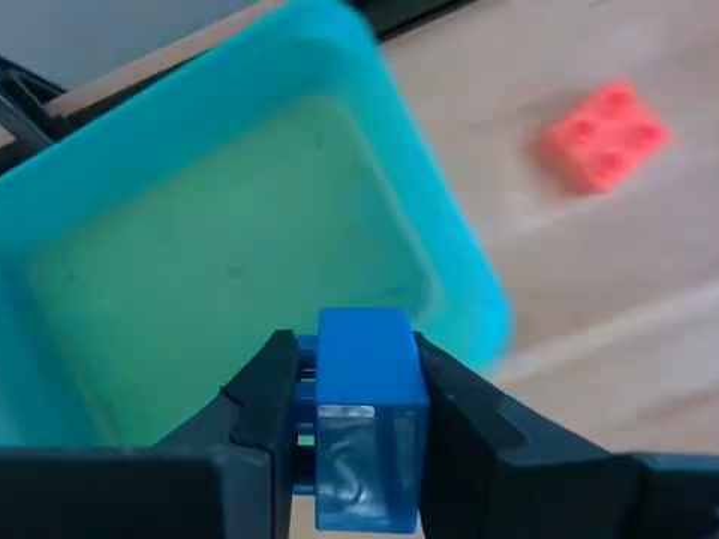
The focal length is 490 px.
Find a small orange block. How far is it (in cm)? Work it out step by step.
Location: (608, 136)
Edge pixels: (578, 107), (630, 173)
Apparent size = √((630 - 578)² + (173 - 107)²) = 84 px
Physical size ≈ 3.3 cm
Distance = focal length × physical size / apparent size = 490 × 3.3 / 84 = 19.2 cm
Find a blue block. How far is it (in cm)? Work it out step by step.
Location: (369, 382)
Edge pixels: (316, 420), (426, 420)
Apparent size = 426 - 316 = 110 px
Physical size ≈ 1.7 cm
Distance = focal length × physical size / apparent size = 490 × 1.7 / 110 = 7.6 cm
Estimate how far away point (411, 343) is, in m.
0.091
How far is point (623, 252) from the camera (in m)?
0.205
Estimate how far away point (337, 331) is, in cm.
9.5
